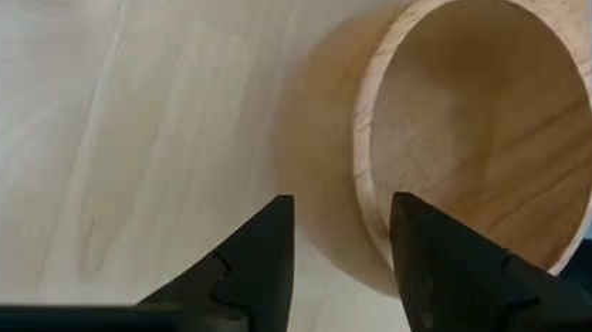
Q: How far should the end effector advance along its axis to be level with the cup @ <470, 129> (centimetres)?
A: ~6.0 cm
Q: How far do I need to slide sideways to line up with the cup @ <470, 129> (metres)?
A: right by 0.055 m
